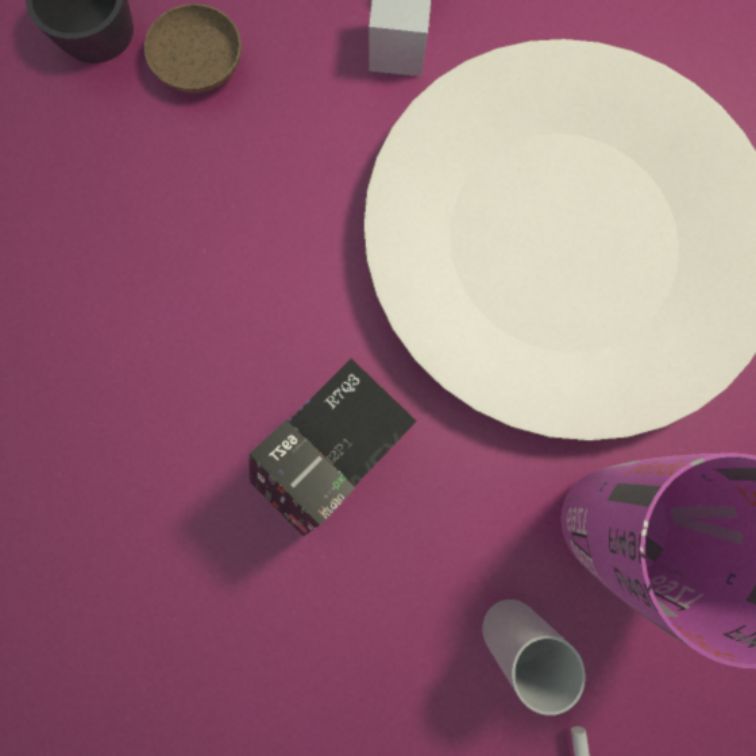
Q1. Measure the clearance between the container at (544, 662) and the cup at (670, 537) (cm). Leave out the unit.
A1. 3.2

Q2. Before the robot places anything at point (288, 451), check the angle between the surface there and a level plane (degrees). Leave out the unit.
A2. 17

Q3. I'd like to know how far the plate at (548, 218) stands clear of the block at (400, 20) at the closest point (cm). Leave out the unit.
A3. 2.0

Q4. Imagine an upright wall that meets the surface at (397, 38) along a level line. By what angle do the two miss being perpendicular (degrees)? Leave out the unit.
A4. 90

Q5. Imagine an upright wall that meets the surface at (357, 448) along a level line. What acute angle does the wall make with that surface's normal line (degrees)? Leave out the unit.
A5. 0

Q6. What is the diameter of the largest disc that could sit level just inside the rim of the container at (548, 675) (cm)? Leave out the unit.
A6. 3.1

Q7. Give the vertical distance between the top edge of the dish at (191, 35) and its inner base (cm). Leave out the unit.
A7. 0.9

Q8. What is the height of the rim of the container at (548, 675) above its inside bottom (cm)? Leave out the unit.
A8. 5.1

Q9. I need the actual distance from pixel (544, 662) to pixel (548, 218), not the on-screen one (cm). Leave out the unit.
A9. 25.8

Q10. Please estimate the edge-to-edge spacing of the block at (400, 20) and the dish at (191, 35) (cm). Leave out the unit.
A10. 8.2

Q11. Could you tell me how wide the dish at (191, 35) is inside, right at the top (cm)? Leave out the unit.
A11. 5.8

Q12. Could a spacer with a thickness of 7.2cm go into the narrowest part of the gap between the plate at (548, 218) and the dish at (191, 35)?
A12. yes

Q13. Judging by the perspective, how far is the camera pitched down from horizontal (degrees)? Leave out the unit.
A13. 81

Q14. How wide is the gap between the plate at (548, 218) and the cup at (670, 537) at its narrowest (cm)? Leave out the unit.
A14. 1.5

